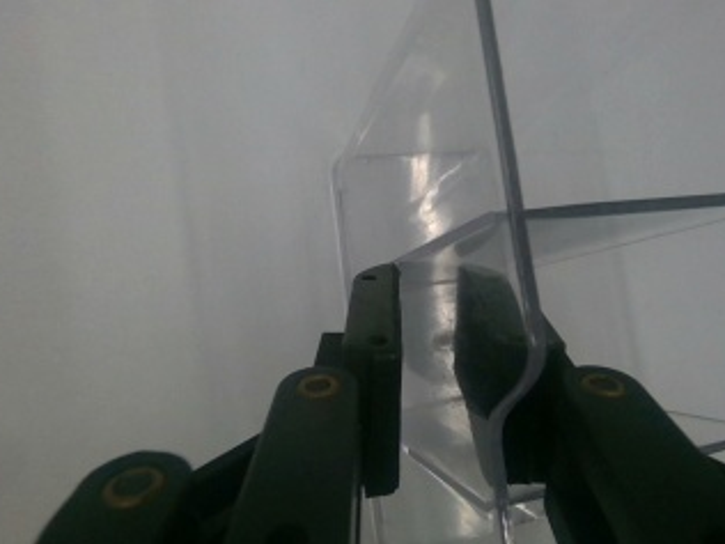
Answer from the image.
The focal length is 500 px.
The camera is separated from the point at (175, 193) by 14.9 centimetres.
distance from the point at (372, 49) to the box at (581, 136) is roughly 8.6 centimetres
Looking at the point at (232, 70) and the box at (581, 136), the camera sits closer to the point at (232, 70).
